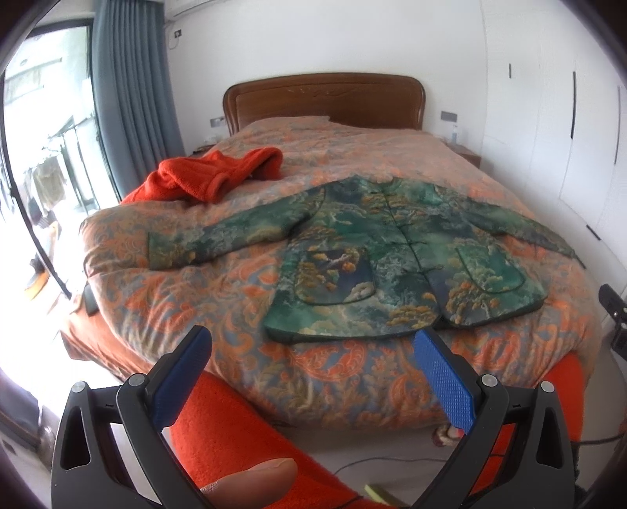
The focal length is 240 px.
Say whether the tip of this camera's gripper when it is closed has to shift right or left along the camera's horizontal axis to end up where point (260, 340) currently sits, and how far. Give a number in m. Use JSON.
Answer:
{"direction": "left", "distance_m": 0.073}

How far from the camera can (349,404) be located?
11.06 inches

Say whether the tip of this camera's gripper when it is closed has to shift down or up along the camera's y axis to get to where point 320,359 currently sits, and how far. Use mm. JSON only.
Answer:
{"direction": "down", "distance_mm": 104}

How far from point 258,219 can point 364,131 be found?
1433 millimetres

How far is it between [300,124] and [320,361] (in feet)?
5.820

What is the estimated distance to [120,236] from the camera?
1.393 feet

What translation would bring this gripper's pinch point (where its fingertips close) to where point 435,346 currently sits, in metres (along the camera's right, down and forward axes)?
(0.058, 0.005, -0.035)

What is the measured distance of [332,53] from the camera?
1.505m

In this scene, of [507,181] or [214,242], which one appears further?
[507,181]

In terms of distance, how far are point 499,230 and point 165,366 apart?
0.686m

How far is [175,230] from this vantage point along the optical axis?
56.2 cm

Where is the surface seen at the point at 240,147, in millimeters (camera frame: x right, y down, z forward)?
(-483, -771, 1475)

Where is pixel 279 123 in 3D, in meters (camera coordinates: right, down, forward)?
(-0.247, -1.075, 1.673)

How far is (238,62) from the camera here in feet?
5.254

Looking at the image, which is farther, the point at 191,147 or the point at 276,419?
the point at 191,147

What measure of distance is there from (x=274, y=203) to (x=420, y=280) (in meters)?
0.424

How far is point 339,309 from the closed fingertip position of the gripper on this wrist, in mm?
224

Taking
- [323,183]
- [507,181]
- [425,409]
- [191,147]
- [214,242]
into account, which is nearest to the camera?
[425,409]

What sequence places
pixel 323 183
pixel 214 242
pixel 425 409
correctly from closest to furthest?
pixel 425 409 → pixel 214 242 → pixel 323 183

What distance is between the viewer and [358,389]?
0.937ft

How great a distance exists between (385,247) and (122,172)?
192.8cm

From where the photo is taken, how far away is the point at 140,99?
4.272ft

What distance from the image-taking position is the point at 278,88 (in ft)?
5.545

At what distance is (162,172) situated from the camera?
68.6 centimetres

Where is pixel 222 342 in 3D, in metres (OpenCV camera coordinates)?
(-0.128, 0.119, 0.320)

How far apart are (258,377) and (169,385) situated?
0.256m

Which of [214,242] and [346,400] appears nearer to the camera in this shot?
[346,400]
